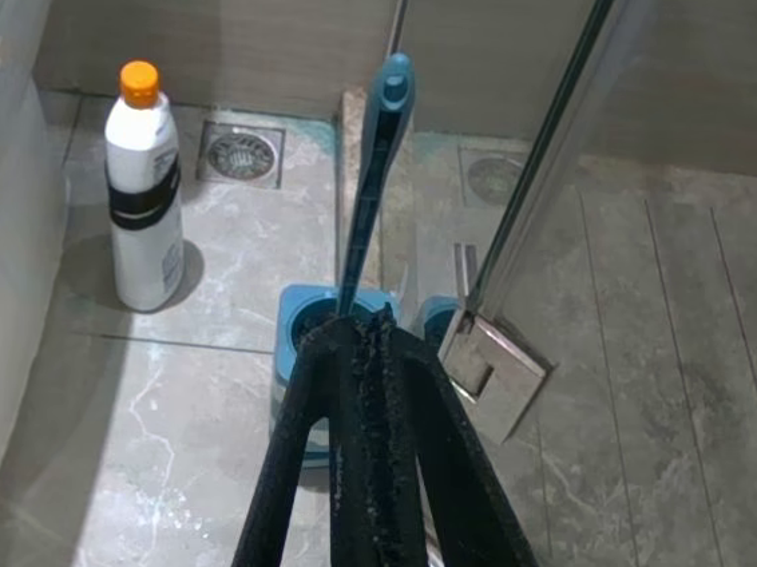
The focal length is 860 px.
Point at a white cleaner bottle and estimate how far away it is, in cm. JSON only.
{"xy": [142, 143], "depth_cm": 73.6}
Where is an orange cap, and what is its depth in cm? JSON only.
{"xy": [135, 72], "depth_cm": 72.4}
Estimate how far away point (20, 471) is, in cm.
80.9
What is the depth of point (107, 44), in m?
1.01
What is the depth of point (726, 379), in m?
0.44
